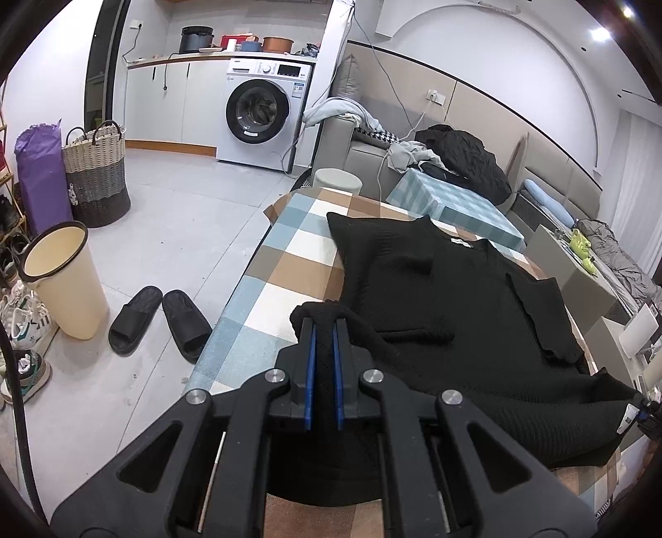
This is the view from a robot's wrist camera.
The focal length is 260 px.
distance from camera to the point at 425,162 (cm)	158.4
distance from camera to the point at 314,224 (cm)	46.6
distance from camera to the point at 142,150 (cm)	209.2
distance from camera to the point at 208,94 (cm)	176.0
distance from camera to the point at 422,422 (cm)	6.2
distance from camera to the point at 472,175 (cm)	163.5
